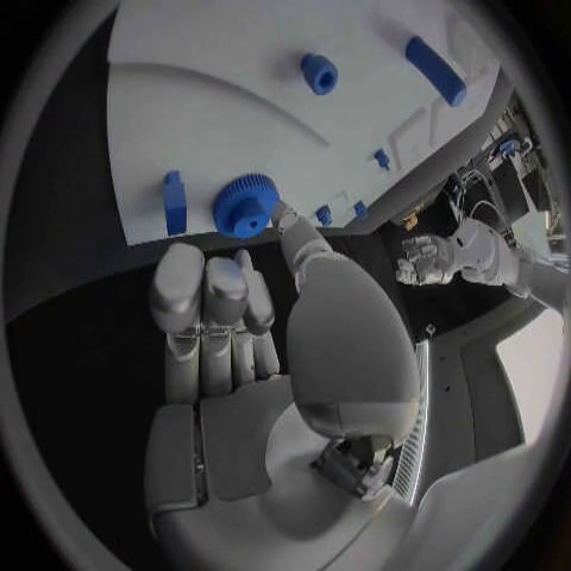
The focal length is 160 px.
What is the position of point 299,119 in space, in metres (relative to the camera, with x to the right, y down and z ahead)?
(0.011, -0.080, 0.077)

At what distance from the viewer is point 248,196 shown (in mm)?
114

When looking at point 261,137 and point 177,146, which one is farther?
point 261,137

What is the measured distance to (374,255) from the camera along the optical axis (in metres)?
1.78

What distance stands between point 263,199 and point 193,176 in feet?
0.19

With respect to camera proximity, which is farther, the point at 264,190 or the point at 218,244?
the point at 218,244

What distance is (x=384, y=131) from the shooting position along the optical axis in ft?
0.37

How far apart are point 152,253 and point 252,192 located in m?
0.11

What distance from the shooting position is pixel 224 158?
0.289 ft

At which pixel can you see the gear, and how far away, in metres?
[243, 204], 0.115 metres

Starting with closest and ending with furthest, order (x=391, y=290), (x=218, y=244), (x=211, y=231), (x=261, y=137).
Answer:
(x=261, y=137) < (x=211, y=231) < (x=218, y=244) < (x=391, y=290)

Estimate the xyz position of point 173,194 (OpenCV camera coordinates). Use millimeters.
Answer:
(-58, -39, 70)

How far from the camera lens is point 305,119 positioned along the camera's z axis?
78mm

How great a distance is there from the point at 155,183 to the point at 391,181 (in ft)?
1.13

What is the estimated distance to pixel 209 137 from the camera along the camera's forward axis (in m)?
0.07

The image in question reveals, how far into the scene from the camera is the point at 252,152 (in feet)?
0.31

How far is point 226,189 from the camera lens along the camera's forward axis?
0.354 feet

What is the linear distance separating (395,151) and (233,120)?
0.652ft
